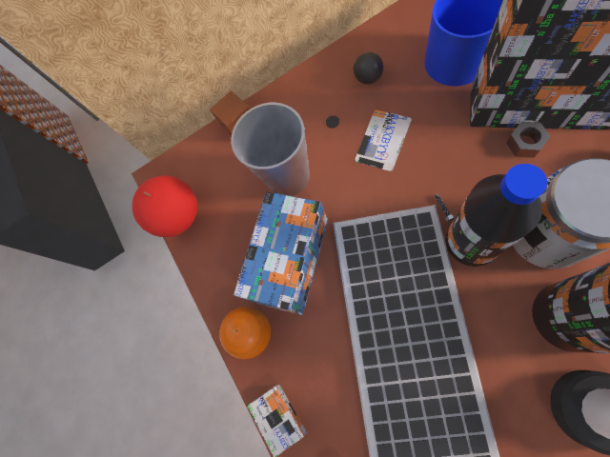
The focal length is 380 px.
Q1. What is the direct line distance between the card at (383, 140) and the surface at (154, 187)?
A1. The distance is about 31.2 cm.

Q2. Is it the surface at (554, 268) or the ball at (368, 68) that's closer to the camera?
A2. The surface at (554, 268), it seems.

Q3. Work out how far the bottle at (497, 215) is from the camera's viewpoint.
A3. About 32.5 cm.

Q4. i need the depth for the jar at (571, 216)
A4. That's 33.8 cm.

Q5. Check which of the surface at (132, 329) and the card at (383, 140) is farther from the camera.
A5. The surface at (132, 329), I'd say.

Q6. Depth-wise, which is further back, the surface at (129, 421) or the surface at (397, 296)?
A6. The surface at (129, 421) is deeper.

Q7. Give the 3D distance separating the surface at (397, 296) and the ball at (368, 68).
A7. Just about 31.2 cm.

